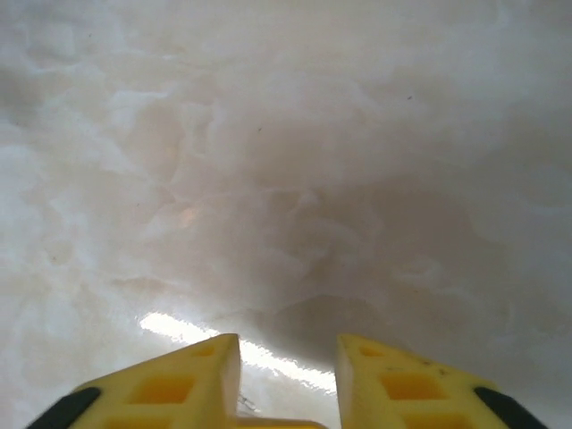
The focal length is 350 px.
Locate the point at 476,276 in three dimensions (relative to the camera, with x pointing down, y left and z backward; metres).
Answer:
(0.017, -0.054, -0.099)

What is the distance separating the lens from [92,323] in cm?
13.1

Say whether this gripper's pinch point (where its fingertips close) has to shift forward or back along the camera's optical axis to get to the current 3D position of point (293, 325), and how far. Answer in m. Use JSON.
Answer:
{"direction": "forward", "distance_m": 0.019}

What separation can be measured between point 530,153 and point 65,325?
16.7 cm

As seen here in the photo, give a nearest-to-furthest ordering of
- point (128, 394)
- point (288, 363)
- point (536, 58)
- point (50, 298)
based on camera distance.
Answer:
point (128, 394) → point (536, 58) → point (288, 363) → point (50, 298)

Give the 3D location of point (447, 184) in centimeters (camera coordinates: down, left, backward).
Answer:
(-1.0, -4.5, -9.9)

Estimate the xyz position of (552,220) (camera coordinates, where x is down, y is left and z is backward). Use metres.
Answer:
(0.001, -0.071, -0.093)

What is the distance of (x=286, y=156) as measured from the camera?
109mm

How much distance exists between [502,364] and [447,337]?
16 mm

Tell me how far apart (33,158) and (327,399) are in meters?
0.137

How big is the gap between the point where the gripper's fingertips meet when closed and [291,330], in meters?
0.020

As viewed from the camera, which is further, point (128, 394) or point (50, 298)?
point (50, 298)

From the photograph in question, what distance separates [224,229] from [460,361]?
0.082 m

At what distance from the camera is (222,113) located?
113 mm

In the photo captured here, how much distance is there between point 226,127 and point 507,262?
92 mm

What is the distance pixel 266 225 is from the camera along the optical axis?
0.112 meters

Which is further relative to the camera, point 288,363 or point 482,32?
point 288,363

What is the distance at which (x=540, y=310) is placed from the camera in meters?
0.096

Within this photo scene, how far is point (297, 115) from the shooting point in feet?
0.352

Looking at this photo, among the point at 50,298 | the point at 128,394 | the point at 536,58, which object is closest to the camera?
the point at 128,394

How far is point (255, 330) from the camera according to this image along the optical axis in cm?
11.6

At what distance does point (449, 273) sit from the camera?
0.330 feet

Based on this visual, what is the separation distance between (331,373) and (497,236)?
0.210ft

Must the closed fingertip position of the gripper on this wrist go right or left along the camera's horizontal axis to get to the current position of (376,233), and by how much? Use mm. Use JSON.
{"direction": "right", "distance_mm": 26}

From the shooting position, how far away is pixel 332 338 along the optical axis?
110mm

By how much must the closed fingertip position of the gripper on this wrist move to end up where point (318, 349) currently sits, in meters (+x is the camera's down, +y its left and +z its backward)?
(0.006, -0.010, -0.018)

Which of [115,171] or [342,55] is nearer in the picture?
[342,55]
